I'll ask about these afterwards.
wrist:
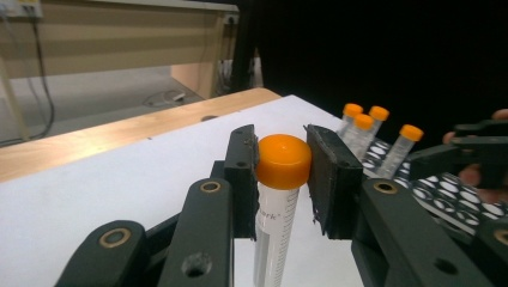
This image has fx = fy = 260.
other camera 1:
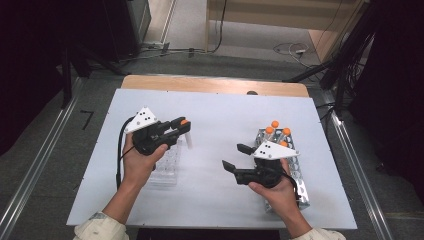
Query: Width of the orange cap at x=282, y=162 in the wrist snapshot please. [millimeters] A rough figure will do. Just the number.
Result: 17
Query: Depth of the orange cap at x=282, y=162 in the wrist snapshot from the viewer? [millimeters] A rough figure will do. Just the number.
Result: 82
